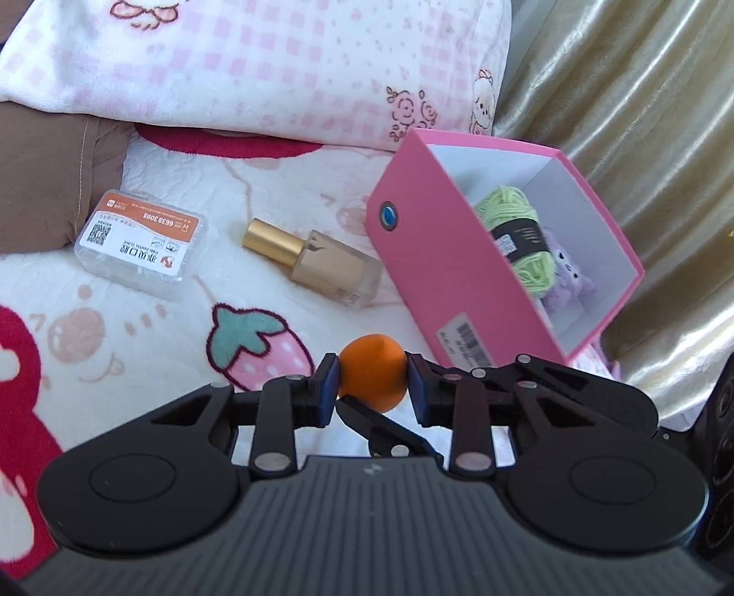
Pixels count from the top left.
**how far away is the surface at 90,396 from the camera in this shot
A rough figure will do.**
About 15 cm from the camera.

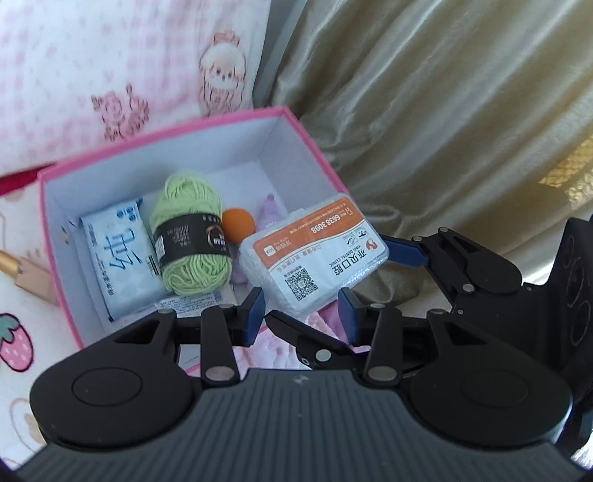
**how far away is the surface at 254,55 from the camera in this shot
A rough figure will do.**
About 40 cm from the camera.

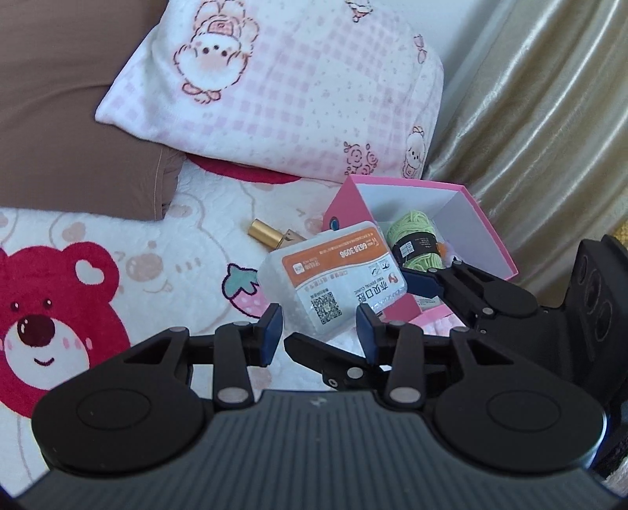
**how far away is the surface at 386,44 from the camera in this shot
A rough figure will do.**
About 46 cm from the camera.

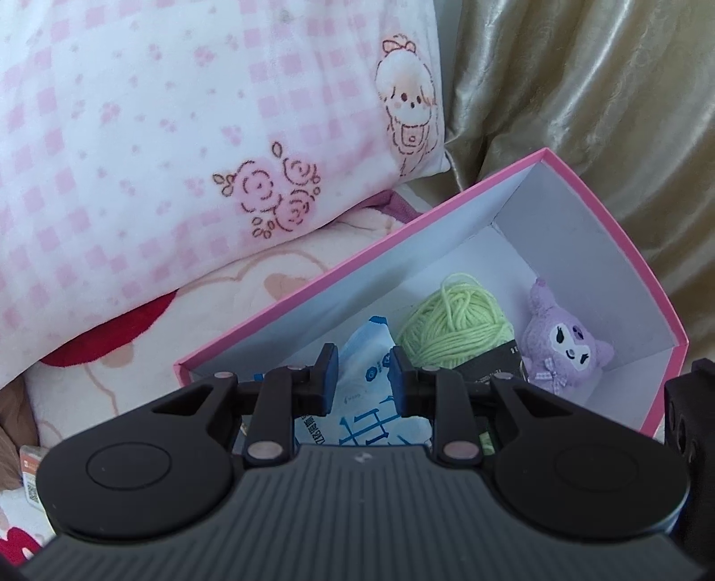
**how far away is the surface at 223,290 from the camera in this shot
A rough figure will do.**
About 26 cm from the camera.

